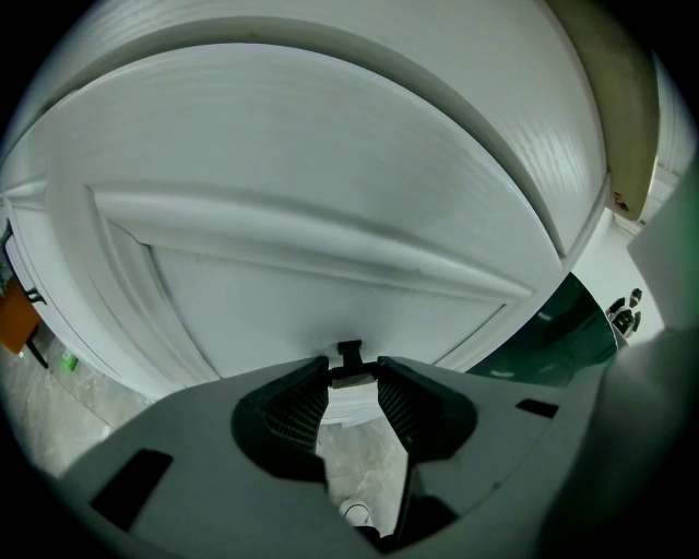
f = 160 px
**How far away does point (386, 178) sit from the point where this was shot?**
The distance between the lens and point (386, 178) is 4.3 centimetres.

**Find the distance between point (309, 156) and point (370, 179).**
Taking depth into account, point (309, 156) and point (370, 179) are 1.8 centimetres apart.

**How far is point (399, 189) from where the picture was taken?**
As far as I can tell, point (399, 189) is 4.6 centimetres from the camera.

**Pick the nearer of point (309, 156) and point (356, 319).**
Of point (309, 156) and point (356, 319), the one in front from the camera's view is point (309, 156).

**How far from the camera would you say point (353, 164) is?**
Point (353, 164) is at a depth of 3.9 centimetres.

